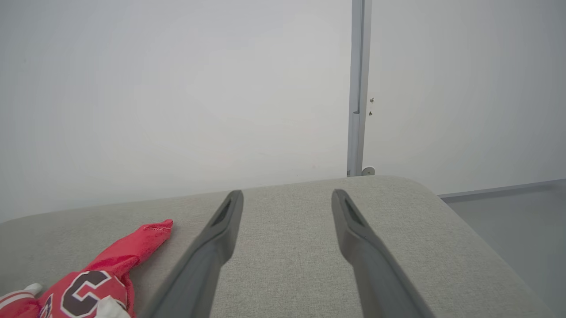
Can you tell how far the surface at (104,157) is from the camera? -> 62.2 centimeters
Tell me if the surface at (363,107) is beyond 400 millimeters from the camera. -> yes
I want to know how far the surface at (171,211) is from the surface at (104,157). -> 35.4 centimeters
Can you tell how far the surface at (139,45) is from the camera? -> 50.0 centimeters
